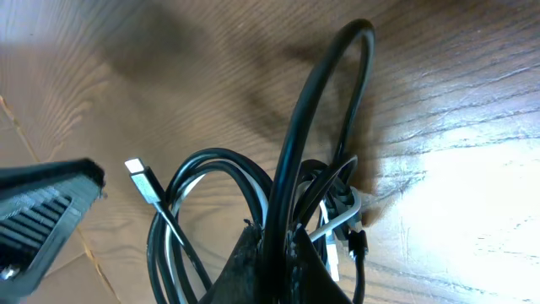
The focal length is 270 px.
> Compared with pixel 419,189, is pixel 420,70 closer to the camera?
Yep.
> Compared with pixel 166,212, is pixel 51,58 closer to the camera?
Nope.
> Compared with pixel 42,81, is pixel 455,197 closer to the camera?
Yep.
